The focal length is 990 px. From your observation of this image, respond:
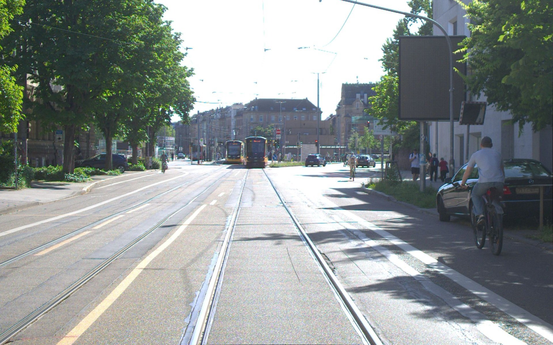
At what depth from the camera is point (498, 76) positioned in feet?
103

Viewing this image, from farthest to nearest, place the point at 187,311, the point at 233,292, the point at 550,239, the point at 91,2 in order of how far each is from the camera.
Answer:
the point at 91,2 > the point at 550,239 > the point at 233,292 > the point at 187,311

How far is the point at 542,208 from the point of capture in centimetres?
1961

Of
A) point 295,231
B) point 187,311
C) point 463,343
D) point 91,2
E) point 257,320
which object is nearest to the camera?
point 463,343

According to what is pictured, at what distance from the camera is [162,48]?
55.6m

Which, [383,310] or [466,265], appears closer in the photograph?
[383,310]

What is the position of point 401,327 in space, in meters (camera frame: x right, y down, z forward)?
(1.09, 1.36, 8.52)

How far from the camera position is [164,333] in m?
8.28

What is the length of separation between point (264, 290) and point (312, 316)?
5.95 feet

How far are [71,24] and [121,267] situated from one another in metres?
41.4

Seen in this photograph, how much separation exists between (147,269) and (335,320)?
14.5ft

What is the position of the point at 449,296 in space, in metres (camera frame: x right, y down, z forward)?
(1.82, 1.32, 10.32)

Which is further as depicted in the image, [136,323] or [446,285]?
[446,285]

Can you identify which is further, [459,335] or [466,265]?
[466,265]

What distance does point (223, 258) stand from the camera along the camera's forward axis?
14.1 metres

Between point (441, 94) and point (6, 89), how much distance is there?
15.6 meters

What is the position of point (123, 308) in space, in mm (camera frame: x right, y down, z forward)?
(-1458, 1333, 9507)

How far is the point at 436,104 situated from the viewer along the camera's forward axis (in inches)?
1423

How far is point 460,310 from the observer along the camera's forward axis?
940cm

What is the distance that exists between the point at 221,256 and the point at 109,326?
6102 mm

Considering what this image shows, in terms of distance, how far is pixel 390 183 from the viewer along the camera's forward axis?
40.5 m

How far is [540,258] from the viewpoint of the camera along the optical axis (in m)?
14.4

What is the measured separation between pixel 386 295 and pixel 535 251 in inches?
226
